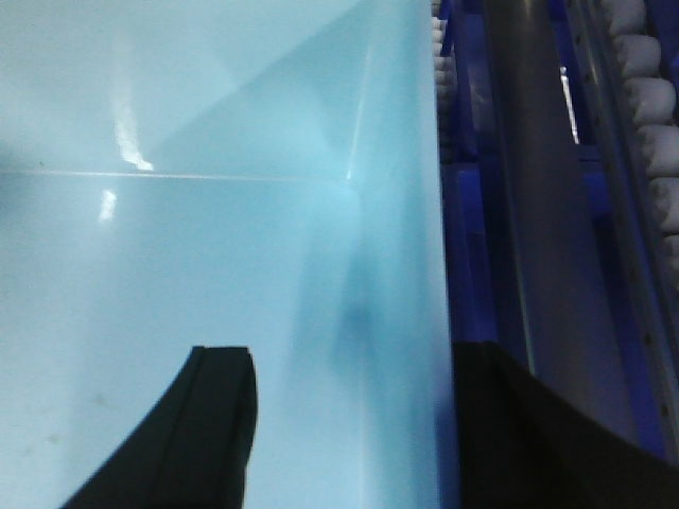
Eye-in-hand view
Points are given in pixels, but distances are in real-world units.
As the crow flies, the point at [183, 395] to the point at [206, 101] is 14.4cm.
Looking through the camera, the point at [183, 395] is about 9.4cm away.
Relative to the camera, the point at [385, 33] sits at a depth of 19.7cm.
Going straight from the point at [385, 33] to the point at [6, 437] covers 21.2cm.
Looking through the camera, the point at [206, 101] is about 20.9cm away.
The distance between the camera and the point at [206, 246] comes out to 22.4cm.
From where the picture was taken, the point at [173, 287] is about 22.0cm away.
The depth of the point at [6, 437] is 20.2cm.
